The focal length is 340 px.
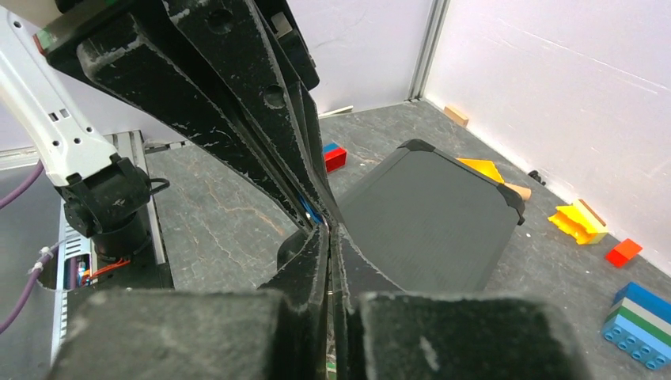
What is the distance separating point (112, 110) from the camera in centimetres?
64.8

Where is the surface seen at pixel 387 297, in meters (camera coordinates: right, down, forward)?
(0.005, 0.010, 0.034)

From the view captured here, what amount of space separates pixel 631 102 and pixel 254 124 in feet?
2.272

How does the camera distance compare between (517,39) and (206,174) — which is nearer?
(206,174)

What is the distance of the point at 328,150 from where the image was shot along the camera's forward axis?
0.660 meters

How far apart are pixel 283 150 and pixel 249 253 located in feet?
1.300

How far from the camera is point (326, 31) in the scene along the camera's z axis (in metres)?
0.756

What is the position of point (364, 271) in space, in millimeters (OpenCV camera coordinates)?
(8, 22, 91)

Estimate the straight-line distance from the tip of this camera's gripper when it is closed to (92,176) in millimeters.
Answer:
352

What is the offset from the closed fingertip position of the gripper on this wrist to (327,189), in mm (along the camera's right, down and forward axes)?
(-2, -18, 20)

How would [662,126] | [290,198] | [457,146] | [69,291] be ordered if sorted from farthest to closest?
[457,146], [662,126], [69,291], [290,198]

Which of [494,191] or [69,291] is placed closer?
[69,291]

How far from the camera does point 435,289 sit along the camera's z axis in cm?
37.1

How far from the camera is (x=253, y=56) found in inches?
4.31

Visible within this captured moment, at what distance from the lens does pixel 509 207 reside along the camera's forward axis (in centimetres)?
48.6

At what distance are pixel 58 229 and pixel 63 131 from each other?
0.727ft

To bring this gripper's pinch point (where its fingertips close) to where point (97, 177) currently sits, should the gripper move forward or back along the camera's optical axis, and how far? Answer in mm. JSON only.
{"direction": "forward", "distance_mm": 232}

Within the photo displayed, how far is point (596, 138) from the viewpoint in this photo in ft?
2.040

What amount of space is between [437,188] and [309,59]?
373 mm

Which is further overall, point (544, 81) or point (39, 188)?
point (544, 81)

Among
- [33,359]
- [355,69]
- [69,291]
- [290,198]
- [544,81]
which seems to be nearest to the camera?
[290,198]

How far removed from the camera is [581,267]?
21.48 inches

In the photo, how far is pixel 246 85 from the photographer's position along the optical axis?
11.6 cm

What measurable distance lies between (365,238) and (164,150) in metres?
0.466

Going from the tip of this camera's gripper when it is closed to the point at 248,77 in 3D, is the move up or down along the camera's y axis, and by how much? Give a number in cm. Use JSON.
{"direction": "up", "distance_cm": 5.5}

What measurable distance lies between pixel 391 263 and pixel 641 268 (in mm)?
474

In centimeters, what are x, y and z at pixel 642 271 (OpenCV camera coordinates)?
(50.1, 13.1, 55.2)
